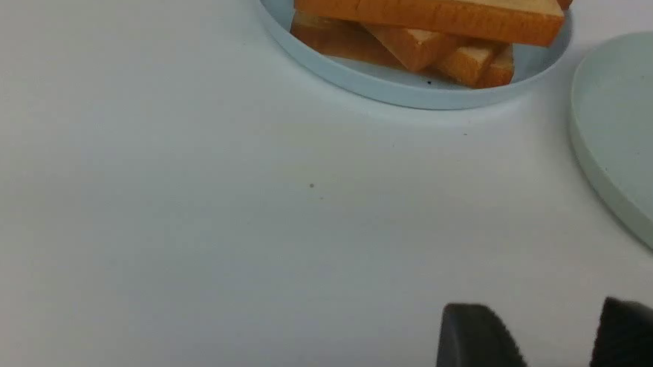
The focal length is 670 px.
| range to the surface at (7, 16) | 332 mm |
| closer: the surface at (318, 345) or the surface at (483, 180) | the surface at (318, 345) |
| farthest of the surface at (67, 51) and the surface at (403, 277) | the surface at (67, 51) |
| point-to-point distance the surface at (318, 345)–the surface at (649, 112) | 235 mm |
